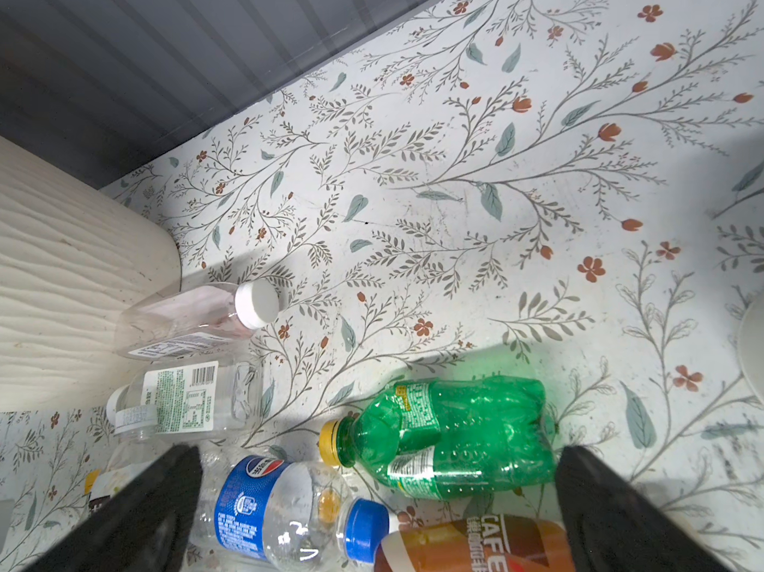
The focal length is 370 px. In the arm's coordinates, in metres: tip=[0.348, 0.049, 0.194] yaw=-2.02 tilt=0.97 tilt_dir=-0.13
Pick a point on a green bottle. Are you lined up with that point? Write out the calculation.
Green bottle: pixel (447, 439)
Where the gripper would land, going straight down: (481, 454)
Error right in the picture ~ -0.020 m
Error up in the picture ~ 0.007 m
Picture right, in the arm's axes = (cos(yaw), sin(yaw)) = (cos(-2.02), sin(-2.02)) = (-0.434, -0.901)
Picture up, in the arm's axes = (-sin(yaw), cos(yaw)) = (0.901, -0.434)
Move = error right * picture right + error up * picture up = -0.020 * (-0.434, -0.901) + 0.007 * (0.901, -0.434) = (0.015, 0.015) m
Goal = tip + move = (0.348, 0.049) + (0.015, 0.015) = (0.363, 0.064) m
Distance to move = sqrt(0.015**2 + 0.015**2) = 0.021 m
Lined up (within 0.02 m)? 0.021 >= 0.02, so no
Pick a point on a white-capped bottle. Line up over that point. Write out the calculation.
White-capped bottle: pixel (218, 312)
Where the gripper would land, going straight down: (481, 454)
Error right in the picture ~ -0.218 m
Error up in the picture ~ 0.099 m
Picture right, in the arm's axes = (cos(yaw), sin(yaw)) = (cos(-2.02), sin(-2.02)) = (-0.434, -0.901)
Picture up, in the arm's axes = (-sin(yaw), cos(yaw)) = (0.901, -0.434)
Move = error right * picture right + error up * picture up = -0.218 * (-0.434, -0.901) + 0.099 * (0.901, -0.434) = (0.184, 0.153) m
Goal = tip + move = (0.348, 0.049) + (0.184, 0.153) = (0.532, 0.202) m
Distance to move = sqrt(0.184**2 + 0.153**2) = 0.239 m
Lined up before the move (within 0.02 m)? 0.239 >= 0.02, so no
